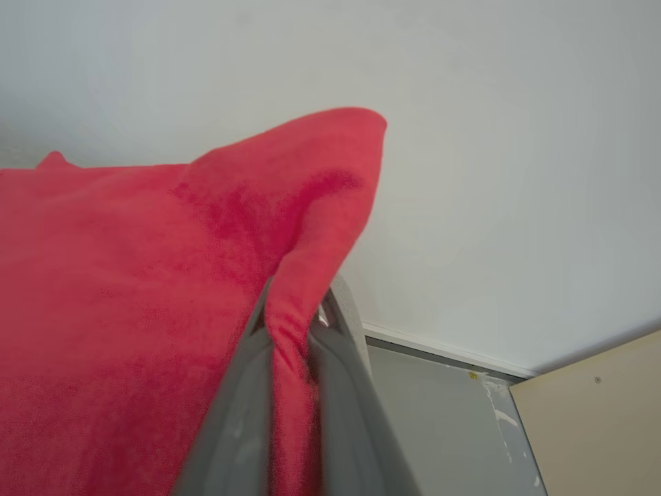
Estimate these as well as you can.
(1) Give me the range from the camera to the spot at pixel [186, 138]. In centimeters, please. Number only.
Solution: 36.8
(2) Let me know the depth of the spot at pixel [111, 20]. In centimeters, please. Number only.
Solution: 29.1
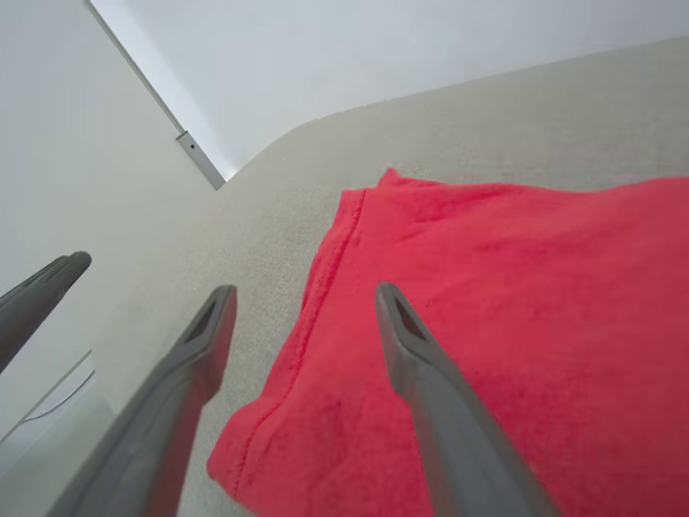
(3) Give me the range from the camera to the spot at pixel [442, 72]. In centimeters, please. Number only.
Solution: 58.5
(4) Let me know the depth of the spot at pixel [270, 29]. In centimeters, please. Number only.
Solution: 69.8
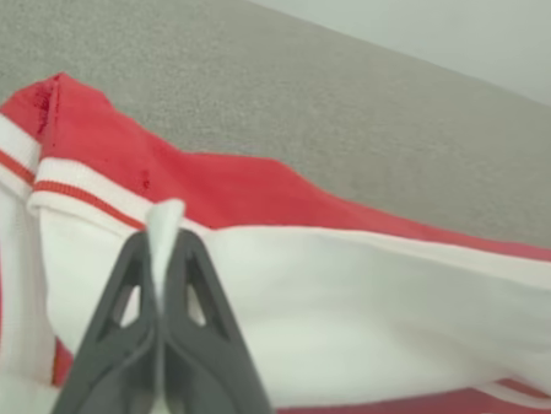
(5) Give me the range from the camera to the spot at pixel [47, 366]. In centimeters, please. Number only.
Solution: 14.3
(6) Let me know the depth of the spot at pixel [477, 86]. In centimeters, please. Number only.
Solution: 47.1
